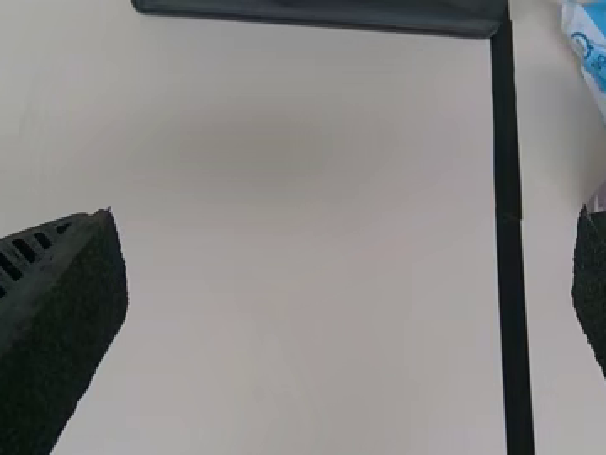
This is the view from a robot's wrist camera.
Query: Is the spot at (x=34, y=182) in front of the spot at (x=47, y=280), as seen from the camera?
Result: No.
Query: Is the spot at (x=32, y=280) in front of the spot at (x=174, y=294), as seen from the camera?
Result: Yes.
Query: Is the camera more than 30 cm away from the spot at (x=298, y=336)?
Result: Yes.
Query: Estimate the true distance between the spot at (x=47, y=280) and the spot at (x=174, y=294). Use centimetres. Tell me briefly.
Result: Just about 36.2 cm.
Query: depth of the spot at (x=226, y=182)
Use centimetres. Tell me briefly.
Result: Around 47.9 cm.
